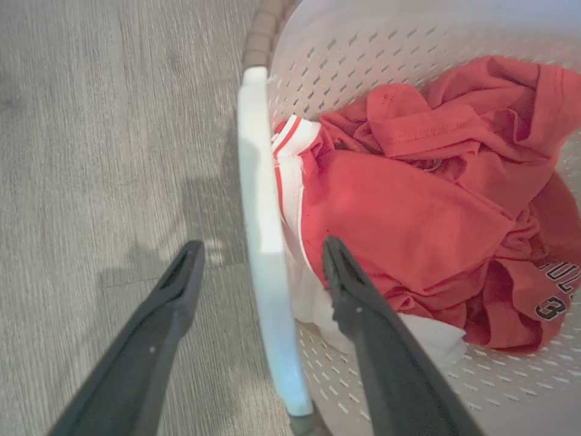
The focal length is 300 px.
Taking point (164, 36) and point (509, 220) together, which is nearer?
point (509, 220)

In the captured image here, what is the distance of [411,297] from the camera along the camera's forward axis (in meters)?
0.215

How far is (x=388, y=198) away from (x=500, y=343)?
4.74 inches

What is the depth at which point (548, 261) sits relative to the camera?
251mm

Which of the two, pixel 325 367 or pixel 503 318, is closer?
pixel 325 367

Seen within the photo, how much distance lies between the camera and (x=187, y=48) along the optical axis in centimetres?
25.3

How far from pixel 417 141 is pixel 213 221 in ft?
0.549

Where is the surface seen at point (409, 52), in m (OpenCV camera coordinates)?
(0.077, -0.107, 0.192)

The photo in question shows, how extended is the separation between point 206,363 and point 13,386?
149 millimetres

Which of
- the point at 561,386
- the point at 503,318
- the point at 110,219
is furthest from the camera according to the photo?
the point at 110,219

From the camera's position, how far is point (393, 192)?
212 mm

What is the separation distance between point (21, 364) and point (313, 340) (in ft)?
0.744

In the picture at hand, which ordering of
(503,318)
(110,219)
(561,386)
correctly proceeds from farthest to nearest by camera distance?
(110,219) > (503,318) > (561,386)

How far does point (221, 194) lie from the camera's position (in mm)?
251

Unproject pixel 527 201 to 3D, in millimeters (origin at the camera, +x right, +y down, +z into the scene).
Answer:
(180, -13, 231)

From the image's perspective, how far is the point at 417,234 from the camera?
21.3 centimetres

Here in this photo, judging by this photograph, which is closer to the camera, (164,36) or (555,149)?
(555,149)

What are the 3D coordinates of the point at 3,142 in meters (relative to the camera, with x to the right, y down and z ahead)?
(-0.234, -0.062, 0.219)

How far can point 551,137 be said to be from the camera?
21.3 cm

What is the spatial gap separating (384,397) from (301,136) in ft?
0.576

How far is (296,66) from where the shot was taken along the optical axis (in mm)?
167

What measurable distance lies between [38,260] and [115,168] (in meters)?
0.094

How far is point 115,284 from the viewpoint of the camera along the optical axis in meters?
0.230
